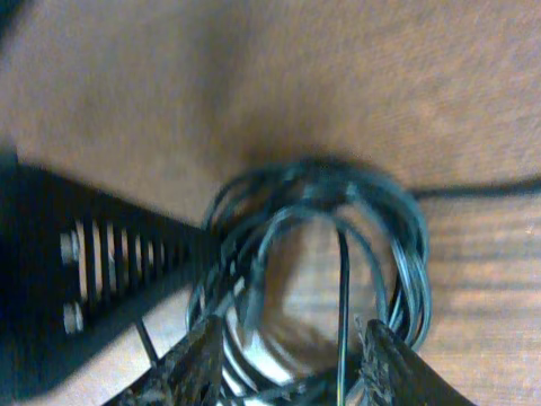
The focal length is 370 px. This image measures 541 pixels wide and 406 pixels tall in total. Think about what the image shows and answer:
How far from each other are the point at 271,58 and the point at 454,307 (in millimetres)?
132

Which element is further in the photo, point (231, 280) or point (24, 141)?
point (24, 141)

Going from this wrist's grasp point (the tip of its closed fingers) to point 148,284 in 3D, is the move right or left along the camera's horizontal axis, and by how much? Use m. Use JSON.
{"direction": "left", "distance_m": 0.051}

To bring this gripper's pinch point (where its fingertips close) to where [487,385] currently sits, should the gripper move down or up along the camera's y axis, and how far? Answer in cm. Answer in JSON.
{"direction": "down", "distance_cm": 3.4}

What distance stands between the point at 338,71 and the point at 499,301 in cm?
11.0

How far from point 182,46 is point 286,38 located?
2.43 inches

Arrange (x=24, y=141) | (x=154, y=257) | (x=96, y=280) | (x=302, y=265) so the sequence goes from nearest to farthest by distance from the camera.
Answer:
1. (x=96, y=280)
2. (x=154, y=257)
3. (x=302, y=265)
4. (x=24, y=141)

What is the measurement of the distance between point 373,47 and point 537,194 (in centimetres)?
8.2

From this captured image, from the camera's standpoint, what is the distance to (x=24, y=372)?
0.102m

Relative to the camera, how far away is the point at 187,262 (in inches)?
5.97

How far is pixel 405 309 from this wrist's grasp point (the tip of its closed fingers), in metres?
0.066

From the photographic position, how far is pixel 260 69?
171 millimetres

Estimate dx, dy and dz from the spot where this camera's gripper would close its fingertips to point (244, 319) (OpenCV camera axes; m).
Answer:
(-0.019, 0.022, 0.084)

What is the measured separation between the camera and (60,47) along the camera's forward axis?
0.797 feet

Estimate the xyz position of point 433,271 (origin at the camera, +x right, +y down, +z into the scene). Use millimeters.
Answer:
(64, 27, 138)

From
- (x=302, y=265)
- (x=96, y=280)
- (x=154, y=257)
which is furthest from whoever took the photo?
(x=302, y=265)

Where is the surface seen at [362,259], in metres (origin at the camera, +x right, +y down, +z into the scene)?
(0.039, 0.024, 0.152)

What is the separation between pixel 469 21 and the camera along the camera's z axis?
0.127m

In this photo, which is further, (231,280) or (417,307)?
(231,280)

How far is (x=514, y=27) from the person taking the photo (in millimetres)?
121

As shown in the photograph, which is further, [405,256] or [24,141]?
[24,141]

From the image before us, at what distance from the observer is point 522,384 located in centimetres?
12.5

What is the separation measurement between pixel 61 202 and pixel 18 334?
0.118 feet

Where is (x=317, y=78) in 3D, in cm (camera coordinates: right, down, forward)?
(2.1, -5.4, 15.8)

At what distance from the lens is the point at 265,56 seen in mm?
170

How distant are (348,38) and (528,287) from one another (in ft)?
0.386

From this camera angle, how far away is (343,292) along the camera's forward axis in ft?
0.512
